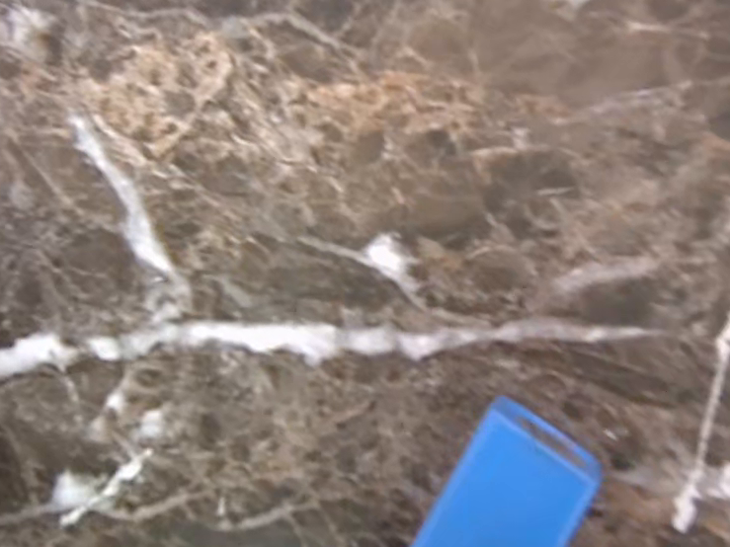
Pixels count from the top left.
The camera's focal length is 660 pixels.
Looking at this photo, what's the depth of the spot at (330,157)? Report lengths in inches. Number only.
4.9
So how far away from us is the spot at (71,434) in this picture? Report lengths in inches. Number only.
5.3
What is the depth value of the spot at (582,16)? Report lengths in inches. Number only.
4.5
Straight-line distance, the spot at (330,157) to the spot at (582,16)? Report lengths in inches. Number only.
2.0
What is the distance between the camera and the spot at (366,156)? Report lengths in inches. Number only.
4.8
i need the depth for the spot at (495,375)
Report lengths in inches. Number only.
4.6
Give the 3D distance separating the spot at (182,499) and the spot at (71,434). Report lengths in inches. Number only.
0.9
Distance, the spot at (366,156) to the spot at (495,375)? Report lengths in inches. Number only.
1.7
